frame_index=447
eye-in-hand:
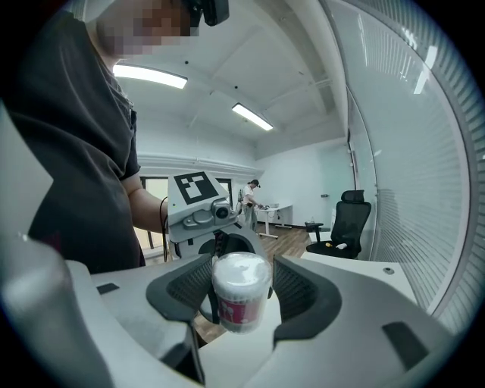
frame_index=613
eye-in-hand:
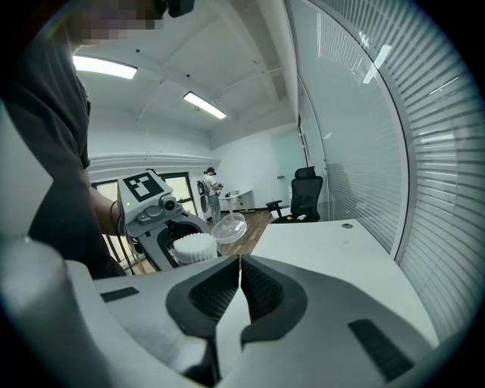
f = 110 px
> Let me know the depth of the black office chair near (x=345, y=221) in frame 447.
1.15 m
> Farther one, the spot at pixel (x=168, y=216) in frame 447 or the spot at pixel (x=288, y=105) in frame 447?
the spot at pixel (x=288, y=105) in frame 447
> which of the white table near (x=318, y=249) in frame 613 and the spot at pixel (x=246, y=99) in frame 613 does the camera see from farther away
the spot at pixel (x=246, y=99) in frame 613
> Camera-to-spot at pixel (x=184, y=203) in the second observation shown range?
3.24 m
